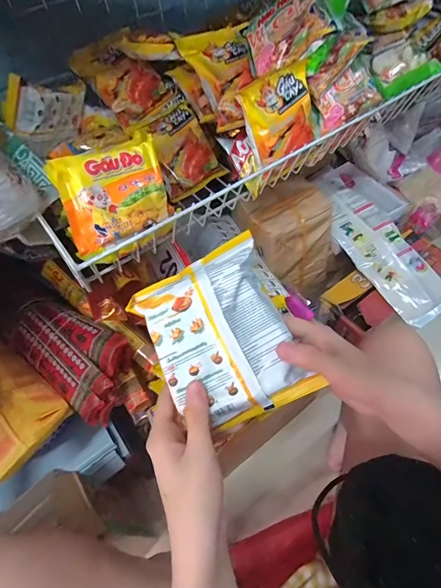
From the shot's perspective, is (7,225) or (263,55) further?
(263,55)

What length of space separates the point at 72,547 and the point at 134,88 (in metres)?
0.700

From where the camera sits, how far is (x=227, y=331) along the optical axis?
280mm

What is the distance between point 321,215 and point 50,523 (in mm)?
662

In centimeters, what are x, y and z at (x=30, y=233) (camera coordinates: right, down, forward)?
(-25.3, -8.0, 44.8)

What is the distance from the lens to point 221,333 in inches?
11.03

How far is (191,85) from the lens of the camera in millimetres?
559

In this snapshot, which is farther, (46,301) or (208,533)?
(46,301)

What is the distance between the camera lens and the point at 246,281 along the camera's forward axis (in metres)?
0.295

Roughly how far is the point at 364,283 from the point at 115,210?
53.0 centimetres

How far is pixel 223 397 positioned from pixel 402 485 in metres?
0.226

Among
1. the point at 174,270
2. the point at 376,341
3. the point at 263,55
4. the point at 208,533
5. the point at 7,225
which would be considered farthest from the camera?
the point at 174,270

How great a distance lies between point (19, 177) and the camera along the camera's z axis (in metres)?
0.380

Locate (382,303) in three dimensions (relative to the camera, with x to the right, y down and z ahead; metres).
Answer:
(0.335, 0.020, 0.697)

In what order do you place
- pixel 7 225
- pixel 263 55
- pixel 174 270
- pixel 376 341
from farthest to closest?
pixel 174 270
pixel 376 341
pixel 263 55
pixel 7 225

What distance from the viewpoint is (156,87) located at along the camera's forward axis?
591mm

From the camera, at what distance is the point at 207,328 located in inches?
11.29

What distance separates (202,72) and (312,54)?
161 millimetres

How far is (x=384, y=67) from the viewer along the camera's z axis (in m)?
0.595

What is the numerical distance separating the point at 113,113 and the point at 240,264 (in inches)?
17.03

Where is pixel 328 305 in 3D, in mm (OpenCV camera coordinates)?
(217, 24, 681)

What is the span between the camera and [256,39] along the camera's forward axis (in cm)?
50.1

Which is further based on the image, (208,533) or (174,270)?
(174,270)
